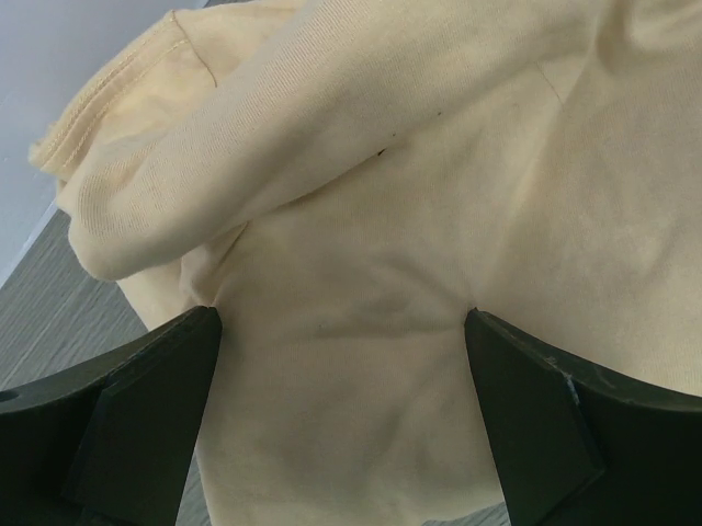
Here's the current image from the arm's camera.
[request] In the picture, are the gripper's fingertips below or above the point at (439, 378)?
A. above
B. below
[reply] A. above
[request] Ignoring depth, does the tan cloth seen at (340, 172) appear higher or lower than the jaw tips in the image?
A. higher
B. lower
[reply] A. higher
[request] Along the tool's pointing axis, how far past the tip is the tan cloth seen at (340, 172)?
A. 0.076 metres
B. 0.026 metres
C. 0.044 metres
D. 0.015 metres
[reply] D. 0.015 metres
